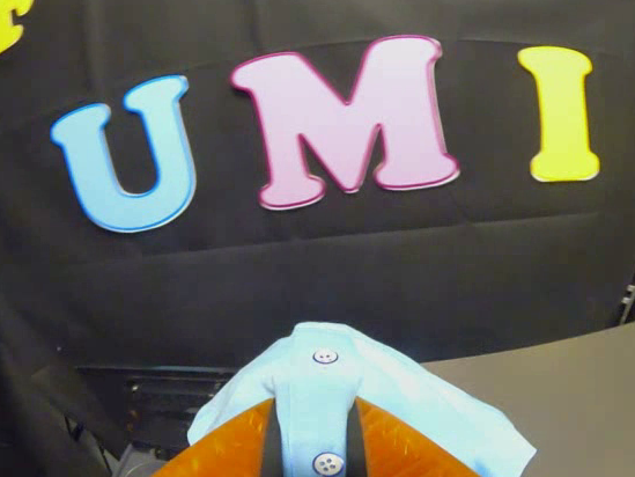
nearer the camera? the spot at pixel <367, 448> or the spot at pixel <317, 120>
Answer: The spot at pixel <367, 448> is closer.
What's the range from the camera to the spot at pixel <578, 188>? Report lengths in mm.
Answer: Around 638 millimetres.
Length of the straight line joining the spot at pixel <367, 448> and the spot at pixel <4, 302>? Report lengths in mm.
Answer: Somewhere around 1163 millimetres.
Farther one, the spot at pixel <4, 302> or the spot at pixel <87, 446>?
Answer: Looks like the spot at pixel <87, 446>.
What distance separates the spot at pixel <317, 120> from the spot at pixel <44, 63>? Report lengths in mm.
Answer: Approximately 634 millimetres.
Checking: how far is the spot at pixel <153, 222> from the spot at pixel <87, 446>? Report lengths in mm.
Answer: It's about 1154 millimetres.
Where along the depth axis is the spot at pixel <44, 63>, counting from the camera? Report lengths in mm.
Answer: Maybe 580 millimetres.
